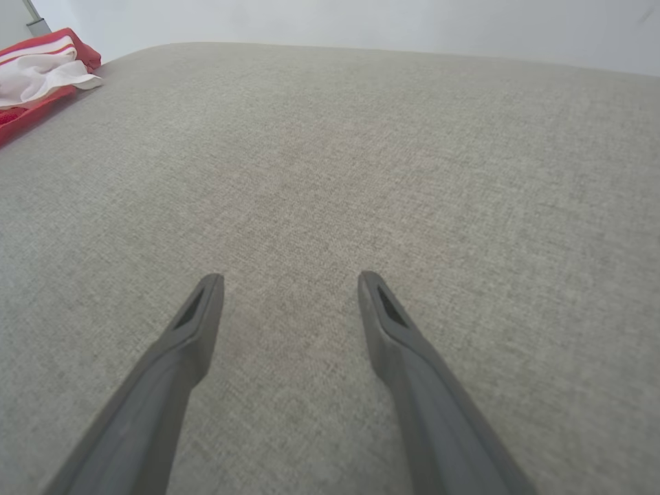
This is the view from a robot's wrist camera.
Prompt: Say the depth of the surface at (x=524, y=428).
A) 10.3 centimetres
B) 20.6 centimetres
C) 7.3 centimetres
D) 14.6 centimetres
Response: C) 7.3 centimetres

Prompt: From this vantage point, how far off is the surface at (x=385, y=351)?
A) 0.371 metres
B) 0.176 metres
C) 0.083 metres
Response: C) 0.083 metres

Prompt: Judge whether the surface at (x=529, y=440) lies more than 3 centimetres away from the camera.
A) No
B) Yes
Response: B) Yes

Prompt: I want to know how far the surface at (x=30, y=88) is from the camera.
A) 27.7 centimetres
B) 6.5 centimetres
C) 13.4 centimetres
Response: A) 27.7 centimetres

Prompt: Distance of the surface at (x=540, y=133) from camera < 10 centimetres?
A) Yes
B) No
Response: B) No

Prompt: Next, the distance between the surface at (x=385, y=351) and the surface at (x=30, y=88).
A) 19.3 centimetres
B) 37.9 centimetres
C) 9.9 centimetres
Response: B) 37.9 centimetres

